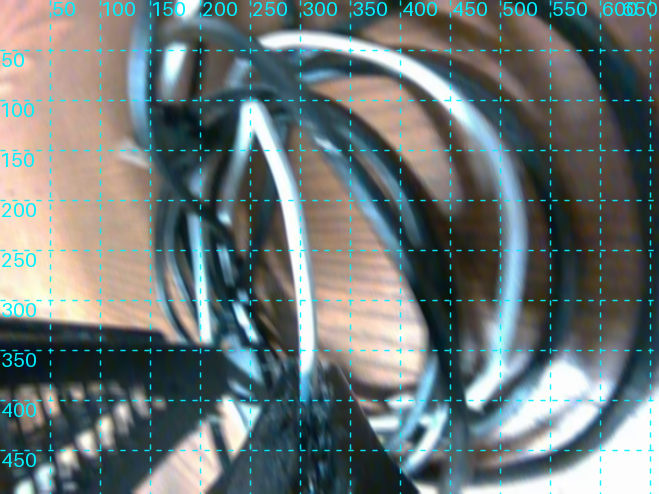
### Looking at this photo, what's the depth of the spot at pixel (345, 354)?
Seen from the camera, the spot at pixel (345, 354) lies at a depth of 0.142 meters.

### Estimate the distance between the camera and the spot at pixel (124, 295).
The distance from the camera to the spot at pixel (124, 295) is 0.259 meters.

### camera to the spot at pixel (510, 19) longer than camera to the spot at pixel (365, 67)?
no

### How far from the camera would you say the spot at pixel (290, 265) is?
Measured from the camera, the spot at pixel (290, 265) is 0.148 meters away.

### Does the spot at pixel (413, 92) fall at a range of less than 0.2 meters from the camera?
yes

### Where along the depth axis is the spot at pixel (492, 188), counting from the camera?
The z-distance from the camera to the spot at pixel (492, 188) is 0.098 meters.

